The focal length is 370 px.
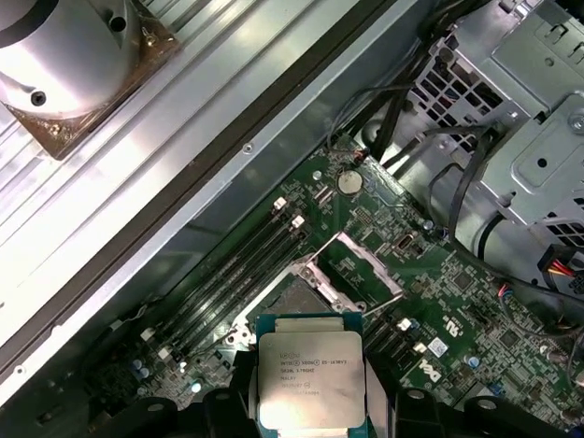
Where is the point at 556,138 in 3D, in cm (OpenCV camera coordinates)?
(16.4, -5.0, 22.8)

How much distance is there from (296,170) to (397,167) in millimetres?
90

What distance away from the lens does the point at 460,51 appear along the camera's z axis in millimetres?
237

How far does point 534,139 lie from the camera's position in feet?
0.750

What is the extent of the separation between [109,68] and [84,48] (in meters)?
0.030

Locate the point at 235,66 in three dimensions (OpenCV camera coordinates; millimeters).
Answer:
(-53, -142, 344)

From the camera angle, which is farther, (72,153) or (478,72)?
(72,153)

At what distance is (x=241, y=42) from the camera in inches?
13.62

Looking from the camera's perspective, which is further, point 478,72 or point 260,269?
point 260,269

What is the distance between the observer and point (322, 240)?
30.7 centimetres

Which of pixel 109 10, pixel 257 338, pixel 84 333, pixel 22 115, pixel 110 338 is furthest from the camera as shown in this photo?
pixel 22 115

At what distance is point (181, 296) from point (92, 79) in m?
0.199

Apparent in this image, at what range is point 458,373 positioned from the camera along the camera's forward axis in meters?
0.296

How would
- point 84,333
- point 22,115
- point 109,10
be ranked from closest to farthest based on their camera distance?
point 84,333
point 109,10
point 22,115

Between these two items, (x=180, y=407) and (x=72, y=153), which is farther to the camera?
(x=72, y=153)

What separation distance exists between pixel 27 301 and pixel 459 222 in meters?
0.393

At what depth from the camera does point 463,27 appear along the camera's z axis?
0.784 feet

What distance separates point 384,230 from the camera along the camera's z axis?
1.008ft

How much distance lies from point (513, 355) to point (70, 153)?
42.5cm

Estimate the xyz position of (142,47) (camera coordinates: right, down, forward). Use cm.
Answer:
(-13.8, -15.8, 33.8)

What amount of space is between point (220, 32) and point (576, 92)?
0.289 metres

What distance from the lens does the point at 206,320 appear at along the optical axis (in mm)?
302

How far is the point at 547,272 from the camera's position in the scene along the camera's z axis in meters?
0.280
